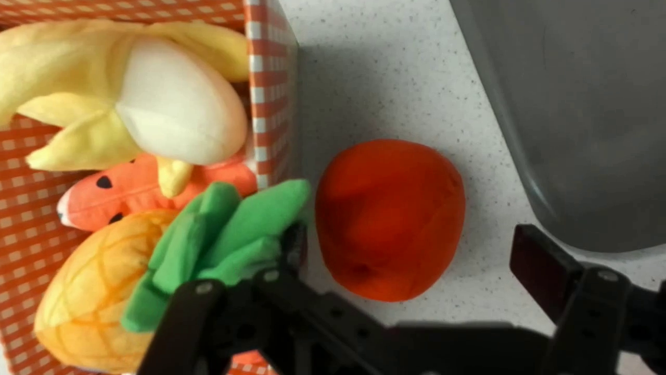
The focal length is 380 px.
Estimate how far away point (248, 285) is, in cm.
11.6
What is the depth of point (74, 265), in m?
0.16
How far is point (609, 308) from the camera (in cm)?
9.3
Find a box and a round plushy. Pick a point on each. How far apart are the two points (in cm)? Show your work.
Box: pixel (38, 242), depth ≈ 23.0 cm
Round plushy: pixel (389, 206), depth ≈ 16.2 cm
Gap in the image plane ≈ 20.3 cm
Depth gap = 23.0 − 16.2 = 6.8 cm
Distance = √(gap in the image plane² + depth gap²) = √(20.3² + 6.8²) = 21.4 cm
